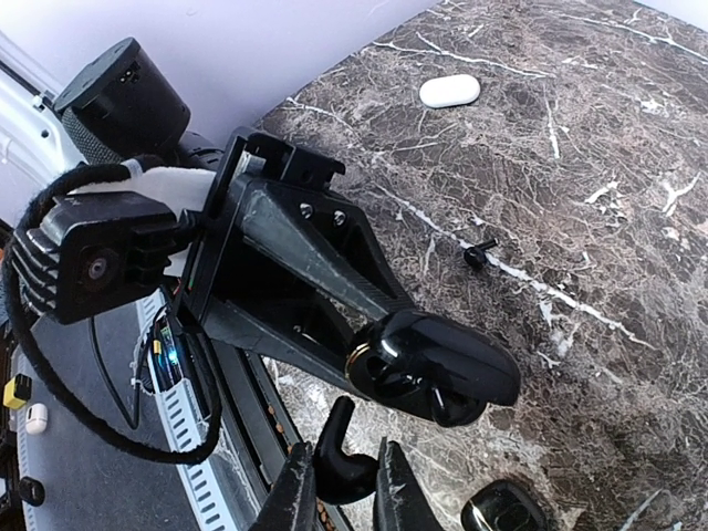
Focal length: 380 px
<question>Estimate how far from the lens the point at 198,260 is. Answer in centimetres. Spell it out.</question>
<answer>Sixteen centimetres</answer>
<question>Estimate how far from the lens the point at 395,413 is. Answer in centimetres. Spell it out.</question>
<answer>Twenty-five centimetres</answer>
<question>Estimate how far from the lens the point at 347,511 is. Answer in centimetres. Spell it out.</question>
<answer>Twenty-three centimetres</answer>
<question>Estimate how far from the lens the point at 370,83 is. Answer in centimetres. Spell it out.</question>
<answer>Forty-six centimetres</answer>
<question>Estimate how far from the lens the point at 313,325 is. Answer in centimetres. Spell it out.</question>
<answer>Seventeen centimetres</answer>
